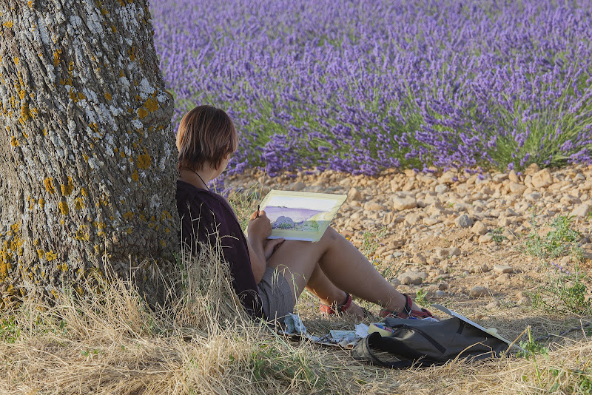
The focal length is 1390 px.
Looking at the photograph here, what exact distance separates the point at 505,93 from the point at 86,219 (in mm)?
5761

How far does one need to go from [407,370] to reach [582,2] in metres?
9.72

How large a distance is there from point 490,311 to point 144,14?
2.21 m

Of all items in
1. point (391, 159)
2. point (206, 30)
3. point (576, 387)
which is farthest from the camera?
point (206, 30)

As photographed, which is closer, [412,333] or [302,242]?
[412,333]

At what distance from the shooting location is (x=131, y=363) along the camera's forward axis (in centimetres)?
375

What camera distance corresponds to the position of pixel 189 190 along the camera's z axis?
4691 millimetres

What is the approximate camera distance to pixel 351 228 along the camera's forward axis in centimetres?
809

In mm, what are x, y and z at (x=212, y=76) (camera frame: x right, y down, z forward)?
(-705, -1016, 11633)

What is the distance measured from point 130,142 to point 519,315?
2.09m

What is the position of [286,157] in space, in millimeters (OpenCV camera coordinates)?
(-71, -281, 9836)

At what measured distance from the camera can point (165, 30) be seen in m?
15.7

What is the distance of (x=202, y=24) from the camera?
15805mm

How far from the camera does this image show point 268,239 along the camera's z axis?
5.23 meters

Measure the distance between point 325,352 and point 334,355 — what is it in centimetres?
11

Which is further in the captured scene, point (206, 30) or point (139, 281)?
point (206, 30)

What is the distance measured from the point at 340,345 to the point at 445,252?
2698 millimetres

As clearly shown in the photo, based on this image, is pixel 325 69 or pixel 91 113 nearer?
pixel 91 113

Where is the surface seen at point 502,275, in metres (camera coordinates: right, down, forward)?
(0.95, 0.36, 6.35)

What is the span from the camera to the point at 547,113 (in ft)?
30.1

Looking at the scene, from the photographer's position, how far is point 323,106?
32.9 feet

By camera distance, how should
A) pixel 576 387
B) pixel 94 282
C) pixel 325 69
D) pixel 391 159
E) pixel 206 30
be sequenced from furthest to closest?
pixel 206 30 → pixel 325 69 → pixel 391 159 → pixel 94 282 → pixel 576 387

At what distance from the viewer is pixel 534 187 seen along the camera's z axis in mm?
8227
